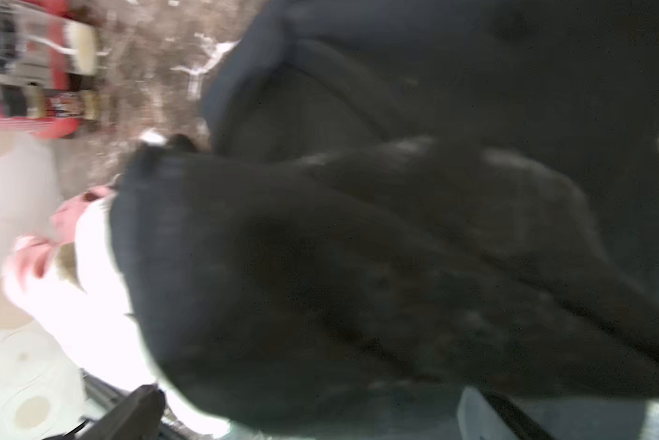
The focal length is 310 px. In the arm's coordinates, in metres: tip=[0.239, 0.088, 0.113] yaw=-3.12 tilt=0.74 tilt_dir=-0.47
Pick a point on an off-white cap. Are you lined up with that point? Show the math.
Off-white cap: at (94, 312)
Going straight down, the gripper lands at: (315, 399)
Gap right in the image: about -0.215 m
Gap up in the image: about -0.034 m, ignoring height (the point only appears above the landing spot because of the viewpoint)
Image right, in the arm's axes = (cos(yaw), sin(yaw)) = (cos(-3.12), sin(-3.12)) = (-1.000, -0.022)
Image up, in the arm's axes = (-sin(yaw), cos(yaw)) = (0.022, -1.000)
Move = gap right * image right + gap up * image up = -0.215 * (-1.000, -0.022) + (-0.034) * (0.022, -1.000) = (0.214, 0.039) m
Target = tip + move = (0.239, 0.088) + (0.214, 0.039) = (0.453, 0.127) m
Distance to move = sqrt(0.214^2 + 0.039^2) = 0.218 m
Lined up (within 0.02 m)? 0.218 >= 0.02, so no
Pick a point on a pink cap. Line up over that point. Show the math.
Pink cap: at (28, 263)
Going straight down, the gripper lands at: (315, 399)
Gap right in the image: about -0.397 m
Gap up in the image: about -0.028 m, ignoring height (the point only appears above the landing spot because of the viewpoint)
Image right, in the arm's axes = (cos(yaw), sin(yaw)) = (cos(-3.12), sin(-3.12)) = (-1.000, -0.022)
Image up, in the arm's axes = (-sin(yaw), cos(yaw)) = (0.022, -1.000)
Move = gap right * image right + gap up * image up = -0.397 * (-1.000, -0.022) + (-0.028) * (0.022, -1.000) = (0.396, 0.037) m
Target = tip + move = (0.239, 0.088) + (0.396, 0.037) = (0.635, 0.125) m
Distance to move = sqrt(0.396^2 + 0.037^2) = 0.398 m
Lined up before the move (within 0.02 m)? 0.398 >= 0.02, so no
